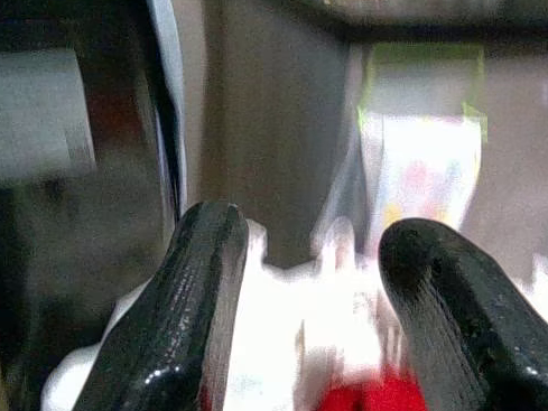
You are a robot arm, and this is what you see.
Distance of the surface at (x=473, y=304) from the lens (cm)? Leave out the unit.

6.7

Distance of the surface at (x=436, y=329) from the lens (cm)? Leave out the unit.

7.6

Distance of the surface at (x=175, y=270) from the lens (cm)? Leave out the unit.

7.2

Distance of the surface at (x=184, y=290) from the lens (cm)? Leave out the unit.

6.8

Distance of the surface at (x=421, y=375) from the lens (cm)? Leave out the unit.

8.6

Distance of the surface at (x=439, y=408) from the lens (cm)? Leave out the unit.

7.7

